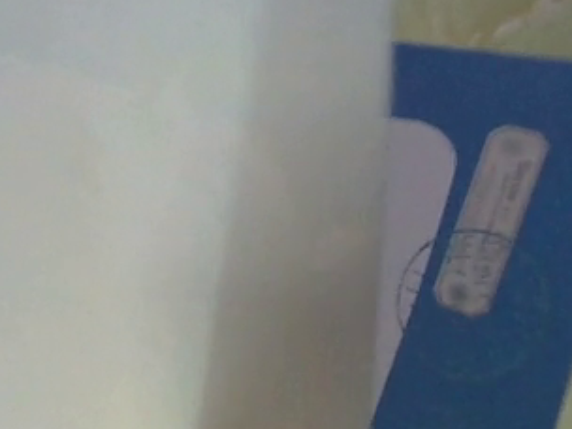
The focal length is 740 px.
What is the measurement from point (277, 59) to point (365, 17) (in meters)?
0.011

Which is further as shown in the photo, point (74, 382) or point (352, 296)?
point (74, 382)

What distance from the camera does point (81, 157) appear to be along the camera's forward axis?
0.099 metres

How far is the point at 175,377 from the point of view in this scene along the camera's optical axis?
8.8 cm

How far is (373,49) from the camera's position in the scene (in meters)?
0.066

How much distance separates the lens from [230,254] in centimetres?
8.1

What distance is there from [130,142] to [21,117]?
0.028 m

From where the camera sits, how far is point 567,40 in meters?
0.312

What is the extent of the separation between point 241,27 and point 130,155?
0.078 ft

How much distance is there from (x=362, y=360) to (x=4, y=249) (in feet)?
0.237

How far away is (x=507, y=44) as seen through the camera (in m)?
0.342

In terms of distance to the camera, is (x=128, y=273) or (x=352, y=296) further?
(x=128, y=273)

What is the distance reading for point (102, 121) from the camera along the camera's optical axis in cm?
9.6

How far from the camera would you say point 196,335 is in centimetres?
8.5

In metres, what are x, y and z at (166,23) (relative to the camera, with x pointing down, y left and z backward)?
(-0.022, 0.014, -0.086)

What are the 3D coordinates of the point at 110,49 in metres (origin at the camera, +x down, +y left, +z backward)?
(-0.021, 0.023, -0.094)

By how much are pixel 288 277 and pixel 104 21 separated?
0.143 ft

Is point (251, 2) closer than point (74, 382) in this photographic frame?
Yes

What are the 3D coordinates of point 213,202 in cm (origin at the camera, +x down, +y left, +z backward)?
(-0.1, 0.8, -8.2)

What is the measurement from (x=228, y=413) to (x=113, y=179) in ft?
0.112

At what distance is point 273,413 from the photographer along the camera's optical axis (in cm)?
7.6
